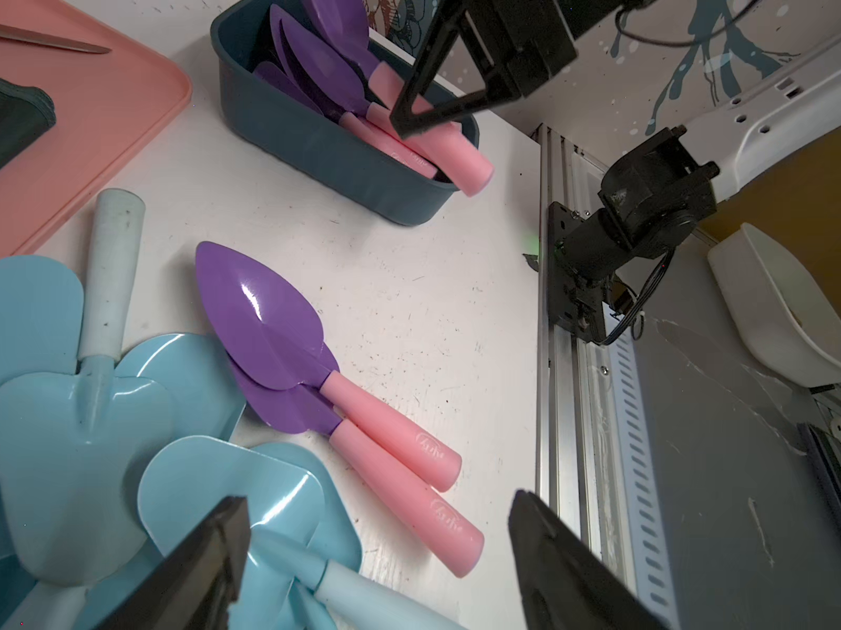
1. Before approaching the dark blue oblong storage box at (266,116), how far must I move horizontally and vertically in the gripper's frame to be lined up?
left: 93 mm / up: 87 mm
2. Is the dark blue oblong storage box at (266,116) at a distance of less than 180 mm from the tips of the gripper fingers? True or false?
false
